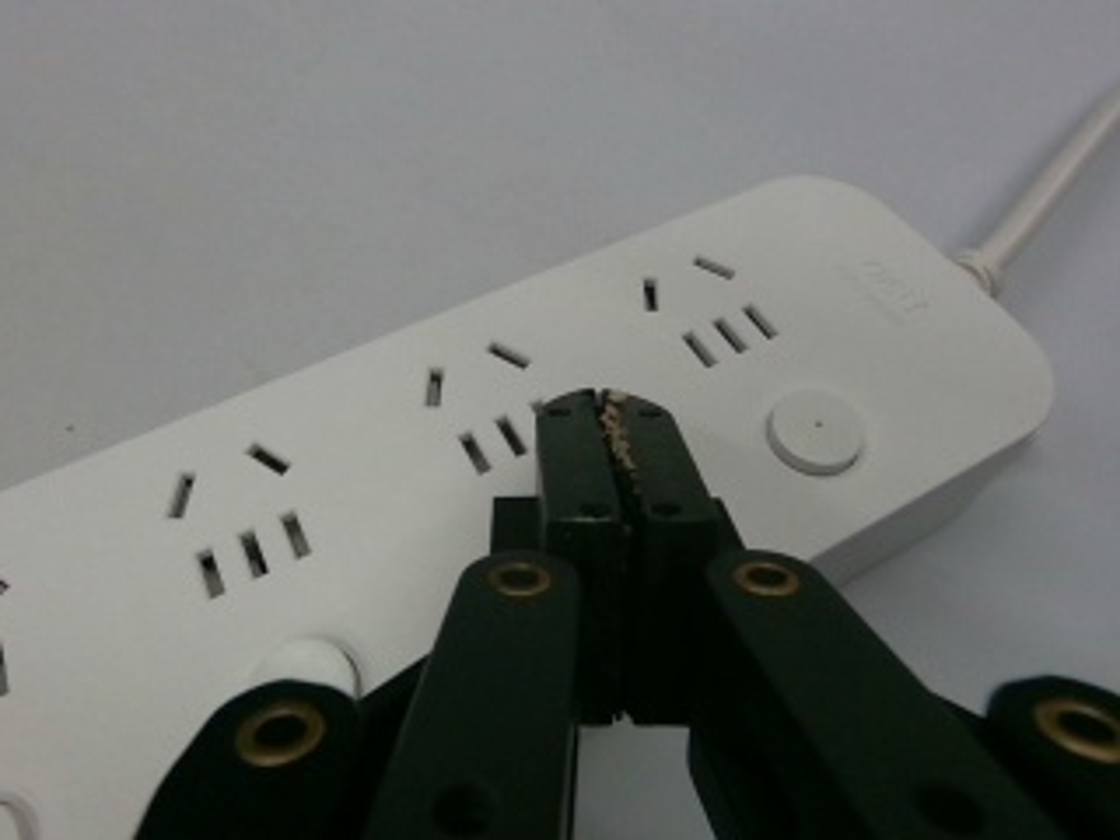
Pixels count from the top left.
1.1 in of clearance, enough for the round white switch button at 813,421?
yes

